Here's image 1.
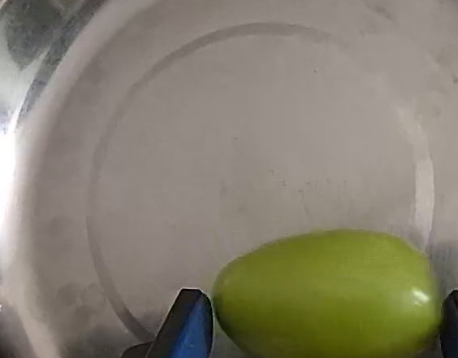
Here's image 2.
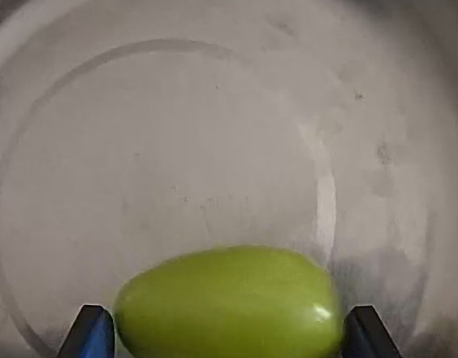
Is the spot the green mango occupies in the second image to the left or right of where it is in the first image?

Left

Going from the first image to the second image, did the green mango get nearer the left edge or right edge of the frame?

Left edge

